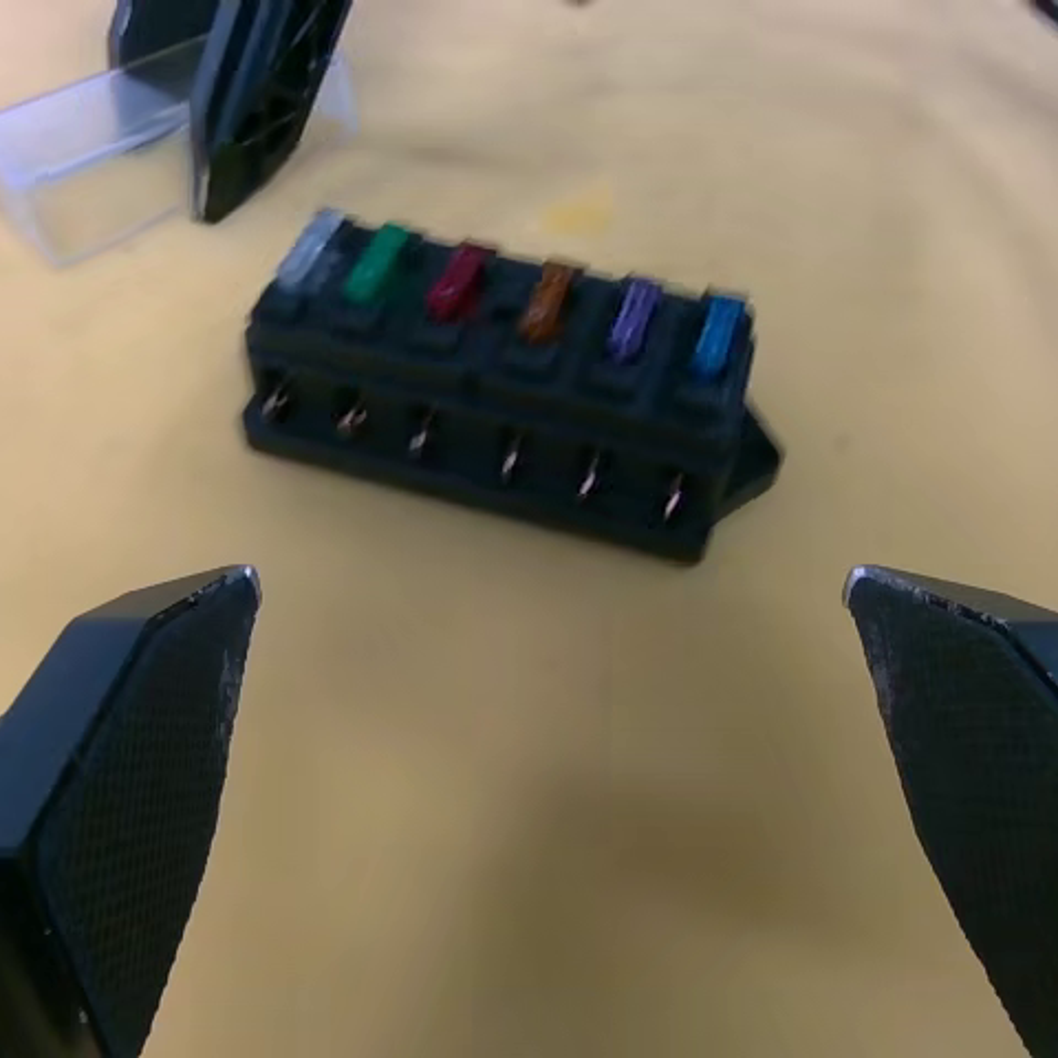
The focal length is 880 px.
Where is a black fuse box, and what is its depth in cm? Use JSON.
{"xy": [547, 430], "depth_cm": 15.8}
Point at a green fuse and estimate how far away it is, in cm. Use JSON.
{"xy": [371, 274], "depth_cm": 16.6}
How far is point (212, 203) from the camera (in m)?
0.209
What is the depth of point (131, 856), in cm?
6.7
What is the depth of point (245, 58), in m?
0.195
